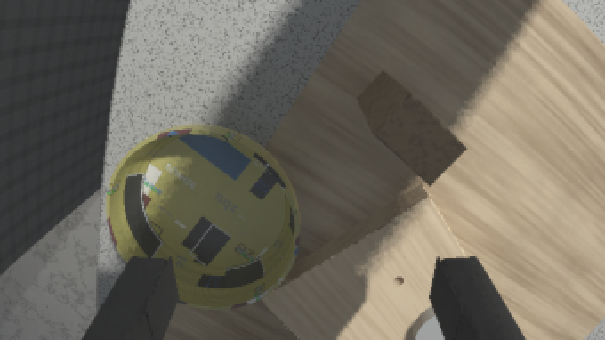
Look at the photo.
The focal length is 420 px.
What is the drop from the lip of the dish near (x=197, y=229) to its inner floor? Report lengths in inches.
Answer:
1.0
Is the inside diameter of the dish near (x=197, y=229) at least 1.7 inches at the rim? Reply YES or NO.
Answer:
YES
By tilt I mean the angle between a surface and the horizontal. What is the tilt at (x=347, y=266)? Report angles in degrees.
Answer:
0
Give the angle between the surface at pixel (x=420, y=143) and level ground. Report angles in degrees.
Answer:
0
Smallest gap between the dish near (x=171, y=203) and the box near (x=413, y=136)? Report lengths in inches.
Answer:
1.6
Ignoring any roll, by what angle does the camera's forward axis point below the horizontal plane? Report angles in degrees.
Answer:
70
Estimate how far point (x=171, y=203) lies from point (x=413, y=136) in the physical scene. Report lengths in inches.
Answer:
5.0
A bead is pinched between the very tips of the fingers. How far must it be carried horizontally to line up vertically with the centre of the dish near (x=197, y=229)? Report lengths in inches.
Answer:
1.9
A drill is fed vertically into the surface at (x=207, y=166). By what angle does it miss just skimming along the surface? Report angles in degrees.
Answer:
90
